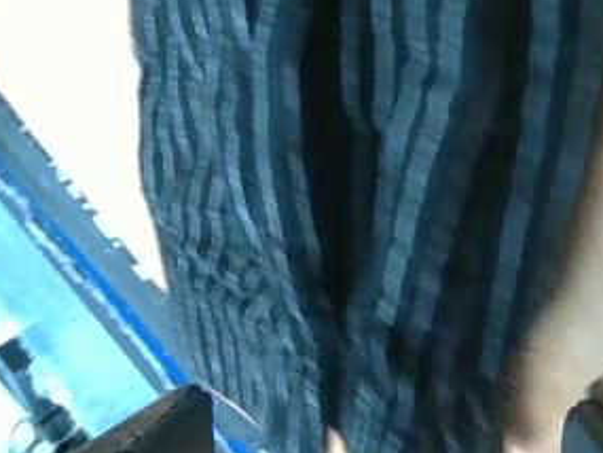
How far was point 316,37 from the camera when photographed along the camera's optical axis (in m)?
0.11

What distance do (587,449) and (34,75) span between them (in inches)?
9.41

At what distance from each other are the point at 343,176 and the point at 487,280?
0.079ft

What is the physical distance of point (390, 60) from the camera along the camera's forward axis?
10.5 centimetres

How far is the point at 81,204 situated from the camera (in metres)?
0.36

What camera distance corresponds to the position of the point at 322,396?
0.488 feet

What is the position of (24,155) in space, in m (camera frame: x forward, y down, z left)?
(0.388, -0.028, 0.110)

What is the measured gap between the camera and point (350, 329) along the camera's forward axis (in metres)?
0.14

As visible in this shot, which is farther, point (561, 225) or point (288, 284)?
point (288, 284)

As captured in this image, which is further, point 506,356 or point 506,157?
point 506,356

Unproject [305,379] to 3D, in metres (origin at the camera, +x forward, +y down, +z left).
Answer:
(0.150, 0.025, -0.001)

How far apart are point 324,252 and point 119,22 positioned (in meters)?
0.11

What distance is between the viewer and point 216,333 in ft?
0.58

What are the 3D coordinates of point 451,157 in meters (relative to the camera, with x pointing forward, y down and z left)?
(0.106, -0.008, -0.018)

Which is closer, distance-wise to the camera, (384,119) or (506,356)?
(384,119)

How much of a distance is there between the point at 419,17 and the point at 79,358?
0.53 metres

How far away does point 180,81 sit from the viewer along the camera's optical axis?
5.65 inches

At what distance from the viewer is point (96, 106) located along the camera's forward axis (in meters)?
0.27

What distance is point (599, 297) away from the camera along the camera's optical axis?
125 millimetres

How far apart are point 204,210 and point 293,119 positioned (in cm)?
4.5

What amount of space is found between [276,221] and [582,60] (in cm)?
4.9
